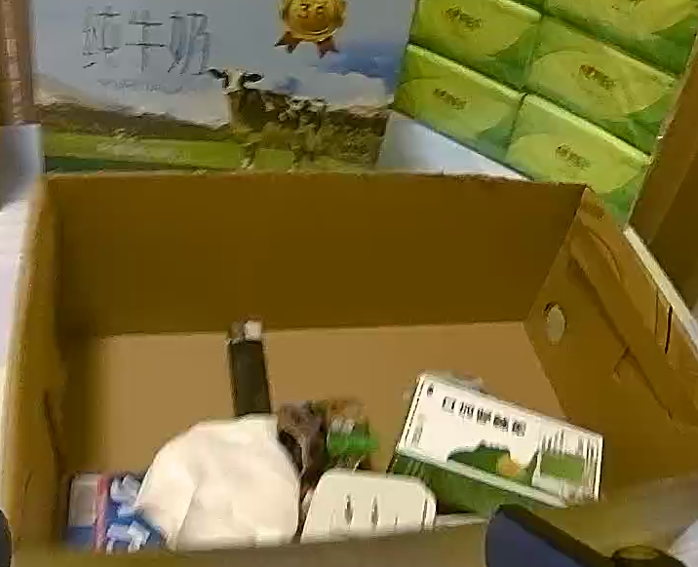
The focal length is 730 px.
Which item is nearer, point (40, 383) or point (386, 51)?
point (40, 383)

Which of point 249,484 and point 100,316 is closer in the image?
point 249,484

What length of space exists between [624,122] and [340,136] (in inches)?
9.94

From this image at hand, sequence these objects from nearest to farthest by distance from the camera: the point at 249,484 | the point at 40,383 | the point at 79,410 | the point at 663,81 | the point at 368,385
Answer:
the point at 40,383
the point at 249,484
the point at 79,410
the point at 368,385
the point at 663,81

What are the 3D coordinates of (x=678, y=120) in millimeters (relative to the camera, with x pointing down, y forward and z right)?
(-204, 820, 411)

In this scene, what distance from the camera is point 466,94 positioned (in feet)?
2.191

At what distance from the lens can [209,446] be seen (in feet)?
1.129

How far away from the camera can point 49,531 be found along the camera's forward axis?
11.42 inches

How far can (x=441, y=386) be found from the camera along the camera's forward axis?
0.398 m

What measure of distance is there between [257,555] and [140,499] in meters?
0.114

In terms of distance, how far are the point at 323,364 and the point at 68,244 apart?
178 mm

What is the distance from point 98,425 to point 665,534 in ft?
1.056

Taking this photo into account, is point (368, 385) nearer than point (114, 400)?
No

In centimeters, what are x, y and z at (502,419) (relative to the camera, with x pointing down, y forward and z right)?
(7.3, 38.8, 8.5)

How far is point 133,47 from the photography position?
486 mm

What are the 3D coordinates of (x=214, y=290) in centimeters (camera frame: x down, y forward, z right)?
(0.4, 43.9, -8.1)

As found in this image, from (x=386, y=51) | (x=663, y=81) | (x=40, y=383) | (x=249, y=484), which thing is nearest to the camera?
(x=40, y=383)

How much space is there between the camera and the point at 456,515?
0.372 metres

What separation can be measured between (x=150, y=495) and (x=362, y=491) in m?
0.103

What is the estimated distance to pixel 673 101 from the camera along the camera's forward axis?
0.558 meters

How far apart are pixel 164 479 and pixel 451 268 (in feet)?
0.768

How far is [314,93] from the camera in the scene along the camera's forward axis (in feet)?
1.728

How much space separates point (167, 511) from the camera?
0.323 meters
